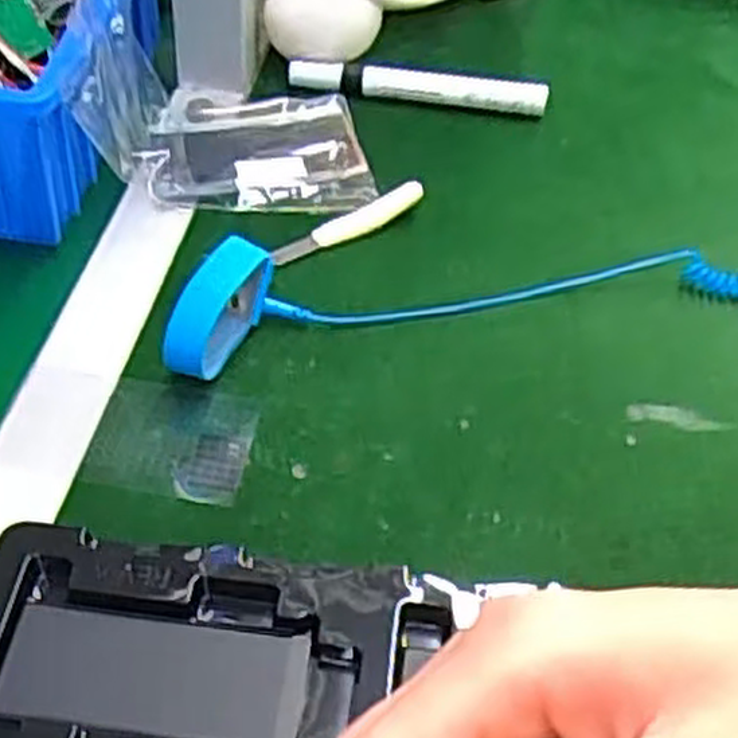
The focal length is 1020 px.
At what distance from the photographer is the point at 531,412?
457 millimetres

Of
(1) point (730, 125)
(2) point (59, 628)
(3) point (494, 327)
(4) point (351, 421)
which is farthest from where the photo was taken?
(1) point (730, 125)

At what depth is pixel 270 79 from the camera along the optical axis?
24.29 inches

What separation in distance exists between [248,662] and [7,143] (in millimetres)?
279

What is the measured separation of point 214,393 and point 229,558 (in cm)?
12.0

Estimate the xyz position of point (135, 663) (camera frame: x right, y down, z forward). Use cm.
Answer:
(-7.6, 9.5, 31.8)

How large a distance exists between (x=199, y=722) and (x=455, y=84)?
411mm

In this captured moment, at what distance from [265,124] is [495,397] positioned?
0.715 feet

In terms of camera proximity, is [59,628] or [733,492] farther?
[733,492]

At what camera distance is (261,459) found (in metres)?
0.428

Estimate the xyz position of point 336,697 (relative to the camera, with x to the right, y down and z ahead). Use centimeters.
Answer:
(-1.0, 10.5, 31.9)

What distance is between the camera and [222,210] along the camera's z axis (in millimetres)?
525

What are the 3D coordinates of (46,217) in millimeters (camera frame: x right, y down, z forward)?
(-159, -74, 506)

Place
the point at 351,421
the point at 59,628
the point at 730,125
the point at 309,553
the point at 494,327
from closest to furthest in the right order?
the point at 59,628, the point at 309,553, the point at 351,421, the point at 494,327, the point at 730,125

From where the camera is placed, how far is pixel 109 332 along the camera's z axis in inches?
18.63

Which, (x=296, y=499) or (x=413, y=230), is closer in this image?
(x=296, y=499)

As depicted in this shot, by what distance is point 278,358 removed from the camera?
46.7 cm

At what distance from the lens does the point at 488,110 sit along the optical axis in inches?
24.15

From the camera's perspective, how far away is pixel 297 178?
542 millimetres

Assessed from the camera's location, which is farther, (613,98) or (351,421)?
(613,98)

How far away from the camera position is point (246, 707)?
0.313 metres

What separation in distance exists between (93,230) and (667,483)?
12.22 inches

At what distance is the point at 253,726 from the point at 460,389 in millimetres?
199
